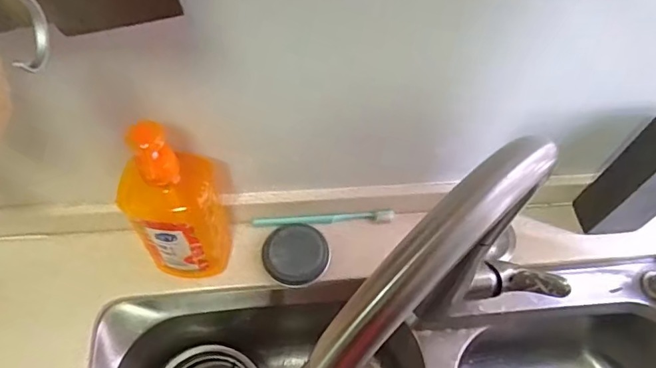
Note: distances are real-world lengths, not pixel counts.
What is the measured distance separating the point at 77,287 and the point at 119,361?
0.101 m

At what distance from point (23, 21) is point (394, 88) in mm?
519

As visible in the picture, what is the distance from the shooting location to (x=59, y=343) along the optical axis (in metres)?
0.572

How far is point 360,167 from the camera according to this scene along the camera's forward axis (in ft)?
2.568

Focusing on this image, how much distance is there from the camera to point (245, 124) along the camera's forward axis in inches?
27.94

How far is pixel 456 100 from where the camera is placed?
0.778 metres

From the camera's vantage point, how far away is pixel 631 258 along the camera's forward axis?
26.12 inches

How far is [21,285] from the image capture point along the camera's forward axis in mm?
607

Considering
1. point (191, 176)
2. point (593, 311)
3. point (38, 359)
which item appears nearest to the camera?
point (191, 176)

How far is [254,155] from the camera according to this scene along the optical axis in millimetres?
728

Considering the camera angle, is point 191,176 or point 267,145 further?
point 267,145

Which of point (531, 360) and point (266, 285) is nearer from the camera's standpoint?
point (266, 285)

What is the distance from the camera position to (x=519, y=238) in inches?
26.92

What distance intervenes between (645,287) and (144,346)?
668 millimetres

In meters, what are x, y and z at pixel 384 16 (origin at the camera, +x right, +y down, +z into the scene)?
(0.084, -0.250, 0.750)

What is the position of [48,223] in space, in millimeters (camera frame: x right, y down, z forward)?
(-341, 48, 613)

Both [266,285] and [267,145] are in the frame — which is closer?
[266,285]

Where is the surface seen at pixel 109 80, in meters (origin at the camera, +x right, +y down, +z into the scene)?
(-0.228, -0.108, 0.524)

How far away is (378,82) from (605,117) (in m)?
0.316

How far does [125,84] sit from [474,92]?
19.76 inches

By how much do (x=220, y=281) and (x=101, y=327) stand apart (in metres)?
0.148

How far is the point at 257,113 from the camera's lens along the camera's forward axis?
716mm

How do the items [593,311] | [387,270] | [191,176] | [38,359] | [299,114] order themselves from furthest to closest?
[299,114] → [593,311] → [38,359] → [191,176] → [387,270]
